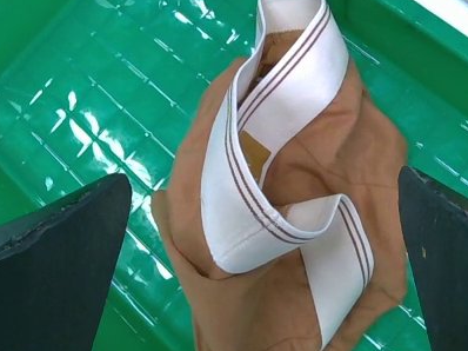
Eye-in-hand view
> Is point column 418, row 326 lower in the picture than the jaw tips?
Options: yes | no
yes
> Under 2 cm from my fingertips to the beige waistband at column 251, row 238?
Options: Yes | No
No
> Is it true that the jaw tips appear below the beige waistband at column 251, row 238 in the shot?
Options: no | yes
no
